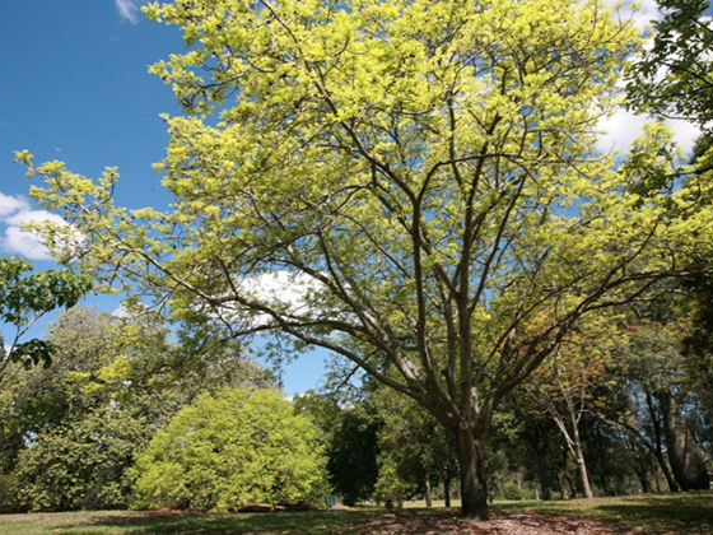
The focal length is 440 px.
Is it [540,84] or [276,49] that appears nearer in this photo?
[276,49]

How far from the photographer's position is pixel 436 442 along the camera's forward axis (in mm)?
18576

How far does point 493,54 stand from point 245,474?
52.1 ft

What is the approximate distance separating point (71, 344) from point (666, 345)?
1081 inches

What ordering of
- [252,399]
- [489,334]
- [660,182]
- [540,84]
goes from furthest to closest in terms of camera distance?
[252,399], [489,334], [540,84], [660,182]

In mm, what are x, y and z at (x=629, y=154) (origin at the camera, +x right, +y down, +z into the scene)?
(4055, -1672, 6556)

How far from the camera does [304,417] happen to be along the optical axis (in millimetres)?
18867

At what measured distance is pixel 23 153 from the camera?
20.9ft

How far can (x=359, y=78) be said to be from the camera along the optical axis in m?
5.17

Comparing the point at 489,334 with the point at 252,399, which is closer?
the point at 489,334

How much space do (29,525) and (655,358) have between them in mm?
23021

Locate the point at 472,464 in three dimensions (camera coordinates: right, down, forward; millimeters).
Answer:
(2406, 4060, 9147)

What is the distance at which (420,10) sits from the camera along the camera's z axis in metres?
6.44

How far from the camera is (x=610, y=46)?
750 cm

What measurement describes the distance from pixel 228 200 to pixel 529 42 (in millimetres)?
5672

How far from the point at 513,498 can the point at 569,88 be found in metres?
65.1

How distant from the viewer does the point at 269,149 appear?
636cm

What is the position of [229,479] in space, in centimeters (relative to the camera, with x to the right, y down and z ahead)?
(-476, 797, 1675)

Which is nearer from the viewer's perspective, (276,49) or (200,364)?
(276,49)

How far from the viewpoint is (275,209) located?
7741 mm

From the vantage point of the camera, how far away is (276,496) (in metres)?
17.2

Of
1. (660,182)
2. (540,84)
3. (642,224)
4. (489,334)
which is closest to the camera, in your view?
(660,182)

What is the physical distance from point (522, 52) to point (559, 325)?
5.80 metres
